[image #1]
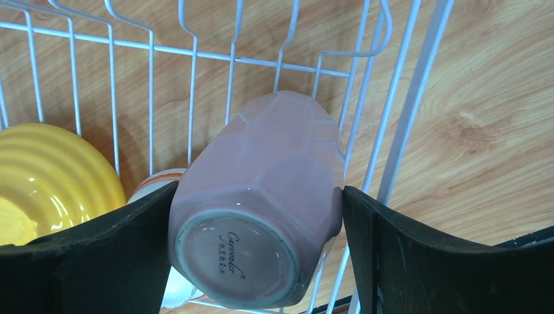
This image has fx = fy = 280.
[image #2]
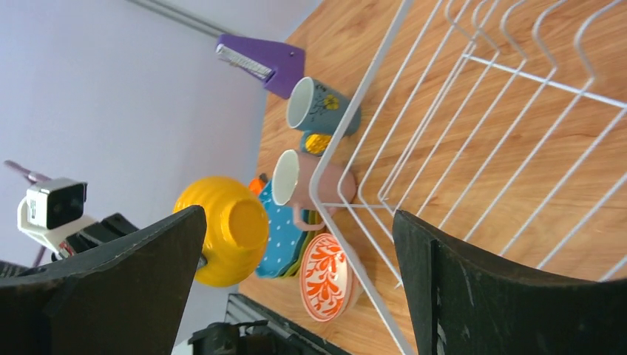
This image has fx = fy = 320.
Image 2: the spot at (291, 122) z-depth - 508 mm
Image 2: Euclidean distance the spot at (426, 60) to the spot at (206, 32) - 710 mm
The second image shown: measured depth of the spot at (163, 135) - 816 mm
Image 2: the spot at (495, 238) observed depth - 299 mm
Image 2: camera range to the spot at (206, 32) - 905 mm
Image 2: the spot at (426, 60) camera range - 424 mm
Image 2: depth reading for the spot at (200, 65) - 886 mm
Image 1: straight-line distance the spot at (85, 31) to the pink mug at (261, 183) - 218 mm
